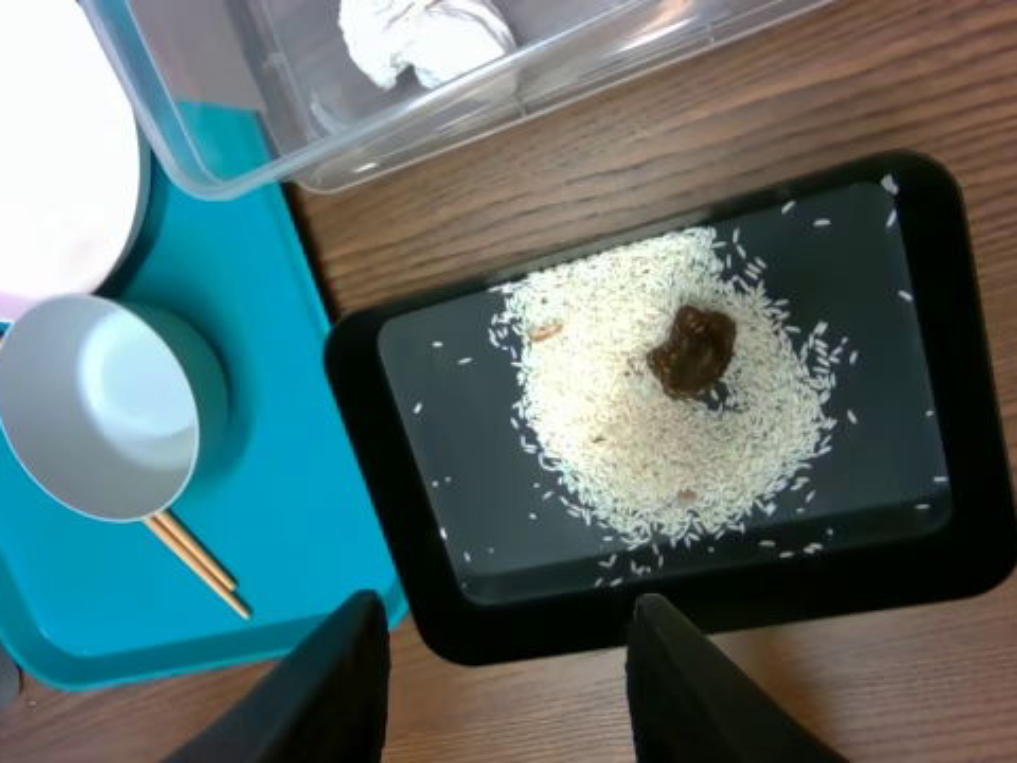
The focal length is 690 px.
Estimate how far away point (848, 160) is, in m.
0.29
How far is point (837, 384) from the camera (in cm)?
31.0
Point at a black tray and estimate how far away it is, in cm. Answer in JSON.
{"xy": [513, 594], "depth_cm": 37.3}
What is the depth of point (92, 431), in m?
0.39
